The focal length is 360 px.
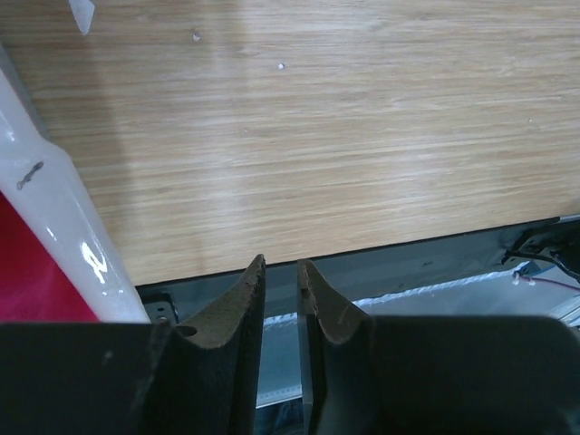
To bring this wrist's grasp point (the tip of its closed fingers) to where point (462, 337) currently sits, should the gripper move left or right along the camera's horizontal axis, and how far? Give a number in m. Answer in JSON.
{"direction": "right", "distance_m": 0.020}

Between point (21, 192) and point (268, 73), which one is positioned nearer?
point (21, 192)

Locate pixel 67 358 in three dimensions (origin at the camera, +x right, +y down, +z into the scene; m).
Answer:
(-0.020, 0.012, 0.032)

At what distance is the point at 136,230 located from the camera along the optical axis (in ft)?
0.837

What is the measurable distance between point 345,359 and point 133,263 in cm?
27.2

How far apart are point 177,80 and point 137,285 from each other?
0.647 ft

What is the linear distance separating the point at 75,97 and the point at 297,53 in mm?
112

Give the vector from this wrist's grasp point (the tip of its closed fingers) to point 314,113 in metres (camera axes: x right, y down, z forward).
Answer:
(0.017, -0.082, 0.066)

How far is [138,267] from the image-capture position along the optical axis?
0.951ft

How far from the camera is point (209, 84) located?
18.4 centimetres

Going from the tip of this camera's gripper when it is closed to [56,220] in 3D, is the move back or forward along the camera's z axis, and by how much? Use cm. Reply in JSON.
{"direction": "back", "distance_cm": 5.9}

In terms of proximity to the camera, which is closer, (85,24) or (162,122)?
(85,24)

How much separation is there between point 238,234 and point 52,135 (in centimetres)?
14.5

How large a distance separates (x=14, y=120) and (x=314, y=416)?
0.086 m

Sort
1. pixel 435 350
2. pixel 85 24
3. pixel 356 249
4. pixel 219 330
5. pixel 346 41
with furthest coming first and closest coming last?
pixel 356 249
pixel 346 41
pixel 85 24
pixel 219 330
pixel 435 350

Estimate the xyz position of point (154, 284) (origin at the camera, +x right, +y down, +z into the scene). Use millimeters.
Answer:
(-121, 57, 314)

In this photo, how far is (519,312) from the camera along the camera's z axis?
70.0 cm

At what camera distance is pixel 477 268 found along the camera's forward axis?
0.466 m

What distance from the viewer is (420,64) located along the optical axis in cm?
20.7

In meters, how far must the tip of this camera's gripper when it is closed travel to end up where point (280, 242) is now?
0.164

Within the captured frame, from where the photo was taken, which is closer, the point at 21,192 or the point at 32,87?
the point at 21,192

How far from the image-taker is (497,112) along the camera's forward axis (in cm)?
25.5

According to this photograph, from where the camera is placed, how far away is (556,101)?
10.30 inches

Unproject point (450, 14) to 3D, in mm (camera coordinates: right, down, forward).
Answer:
(85, -109, 188)

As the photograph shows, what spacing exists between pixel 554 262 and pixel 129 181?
512 mm

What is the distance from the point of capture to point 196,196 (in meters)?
0.244

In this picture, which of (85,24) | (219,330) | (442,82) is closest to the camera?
(219,330)
